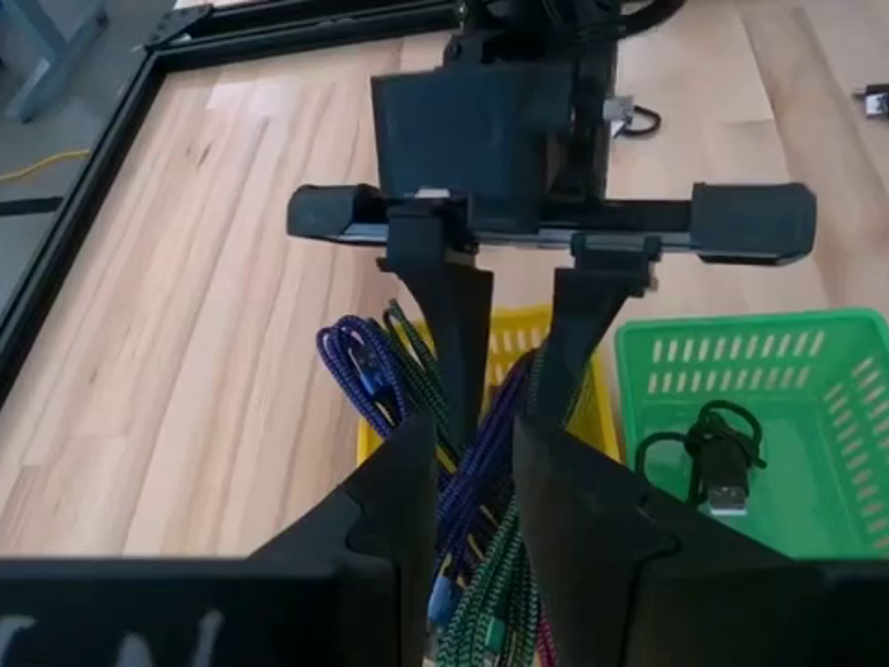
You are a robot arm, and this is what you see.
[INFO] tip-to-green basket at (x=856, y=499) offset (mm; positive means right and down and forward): [+182, +102, +129]
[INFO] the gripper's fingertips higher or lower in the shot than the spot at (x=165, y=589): higher
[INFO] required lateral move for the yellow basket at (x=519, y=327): right
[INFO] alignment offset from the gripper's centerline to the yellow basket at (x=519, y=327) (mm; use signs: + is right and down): [+36, +40]
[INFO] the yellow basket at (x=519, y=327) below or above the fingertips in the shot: above
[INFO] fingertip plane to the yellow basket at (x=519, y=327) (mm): 184
